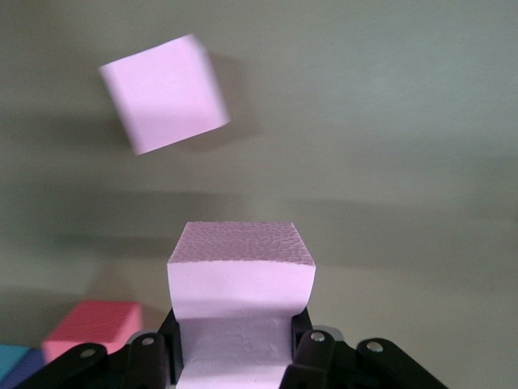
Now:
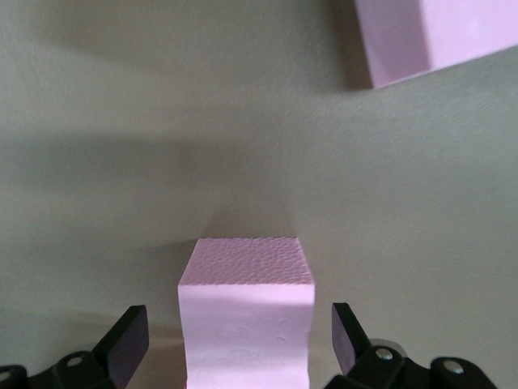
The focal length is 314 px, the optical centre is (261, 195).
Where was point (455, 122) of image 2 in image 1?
[221, 160]
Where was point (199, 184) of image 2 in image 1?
[68, 202]
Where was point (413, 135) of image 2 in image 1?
[196, 168]
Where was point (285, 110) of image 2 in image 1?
[113, 156]
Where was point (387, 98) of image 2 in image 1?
[176, 146]
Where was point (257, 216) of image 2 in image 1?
[107, 221]
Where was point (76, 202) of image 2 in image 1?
out of view
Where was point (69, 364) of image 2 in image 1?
on the gripper
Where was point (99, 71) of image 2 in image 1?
out of view
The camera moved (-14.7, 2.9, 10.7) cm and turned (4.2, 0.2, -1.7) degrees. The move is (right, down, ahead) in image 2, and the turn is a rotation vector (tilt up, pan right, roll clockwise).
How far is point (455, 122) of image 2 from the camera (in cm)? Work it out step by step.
Match in image 1: (221, 160)
Lens distortion: small
With the camera's turn undone = (221, 160) rotated by (-4.2, -0.2, 1.7) degrees = (221, 182)
Disparity in x = 221 − 455 = -234 px
Pixels from centre = 221 − 261 = -40 px
Depth = (focal length × move right − pixels from centre × move ahead) ÷ disparity = (314 × (-14.7) − (-40) × 10.7) ÷ (-234) = (-4615.8 − (-428)) ÷ (-234) = -4187.8 ÷ (-234) = 17.9 cm
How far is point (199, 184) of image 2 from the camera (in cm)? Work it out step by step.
Match in image 1: (68, 202)
Lens distortion: small
With the camera's turn undone = (68, 202) rotated by (-4.2, -0.2, 1.7) degrees = (65, 219)
Disparity in x = 65 − 199 = -134 px
Pixels from centre = 65 − 261 = -196 px
Depth = (focal length × move right − pixels from centre × move ahead) ÷ disparity = (314 × (-14.7) − (-196) × 10.7) ÷ (-134) = (-4615.8 − (-2097.2)) ÷ (-134) = -2518.6 ÷ (-134) = 18.8 cm
